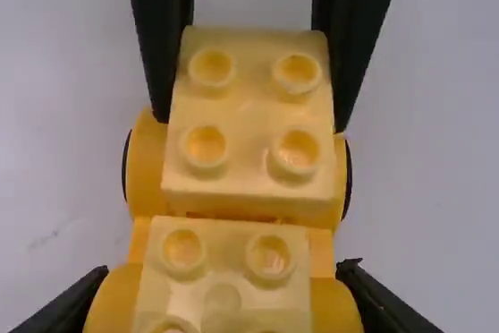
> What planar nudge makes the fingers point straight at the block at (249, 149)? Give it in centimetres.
right: 0.5; up: 4.4
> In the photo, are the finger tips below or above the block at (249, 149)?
below
